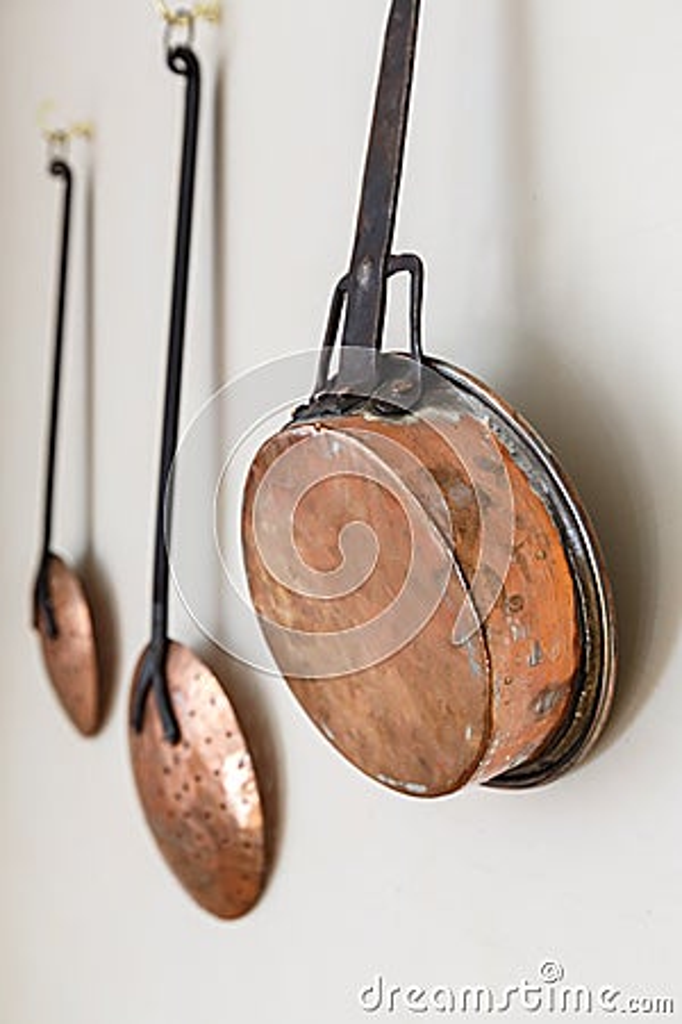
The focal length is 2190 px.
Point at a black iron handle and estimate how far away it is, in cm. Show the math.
Pixel: (173, 415)
Edge pixels: (167, 736), (187, 46)
Size in pixels = sqrt((187 - 167)**2 + (736 - 46)**2) = 690 px
Actual size ~ 44.1 cm
Distance = focal length * actual size / size in pixels = 2190 * 44.1 / 690 = 140.0 cm
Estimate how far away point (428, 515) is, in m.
0.997
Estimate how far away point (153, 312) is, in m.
1.488
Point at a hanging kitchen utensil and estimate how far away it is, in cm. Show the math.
Pixel: (171, 676)
Edge pixels: (185, 14), (205, 909)
Size in pixels = sqrt((205 - 185)**2 + (909 - 14)**2) = 895 px
Actual size ~ 55.5 cm
Distance = focal length * actual size / size in pixels = 2190 * 55.5 / 895 = 135.8 cm
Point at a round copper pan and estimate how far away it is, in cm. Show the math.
Pixel: (430, 538)
Edge pixels: (330, 419), (544, 779)
Size in pixels = sqrt((544 - 330)**2 + (779 - 419)**2) = 419 px
Actual size ~ 19.6 cm
Distance = focal length * actual size / size in pixels = 2190 * 19.6 / 419 = 102.4 cm
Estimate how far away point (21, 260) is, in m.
1.754
